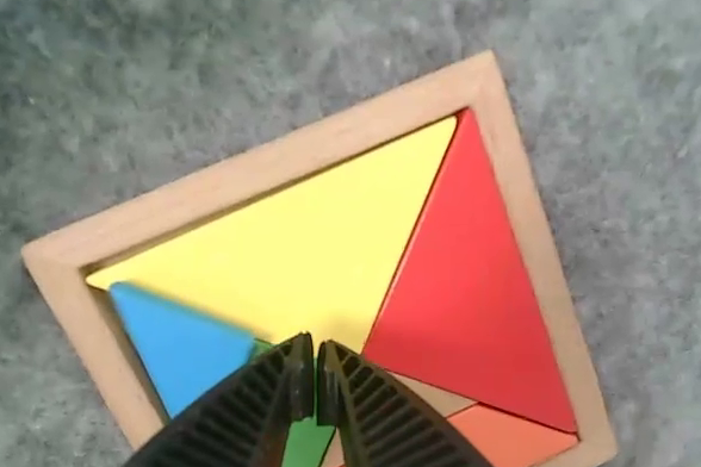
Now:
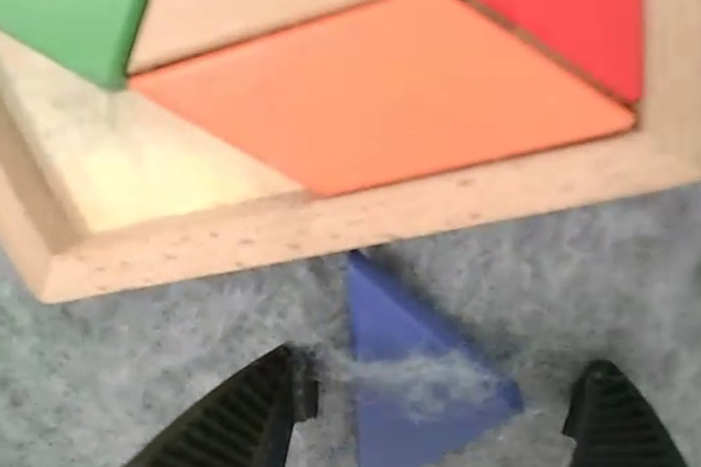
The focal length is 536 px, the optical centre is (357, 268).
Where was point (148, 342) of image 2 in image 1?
out of view
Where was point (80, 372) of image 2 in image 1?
out of view
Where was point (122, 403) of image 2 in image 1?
out of view
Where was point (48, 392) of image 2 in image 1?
out of view
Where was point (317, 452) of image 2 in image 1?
out of view
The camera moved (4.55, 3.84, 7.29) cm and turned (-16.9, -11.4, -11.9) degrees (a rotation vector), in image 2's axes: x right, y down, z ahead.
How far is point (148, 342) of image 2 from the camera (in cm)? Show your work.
Same point in image 1: out of view, so can't triangulate
Depth: about 12.1 cm
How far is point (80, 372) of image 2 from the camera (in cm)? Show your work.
Same point in image 1: out of view, so can't triangulate
Depth: about 12.8 cm
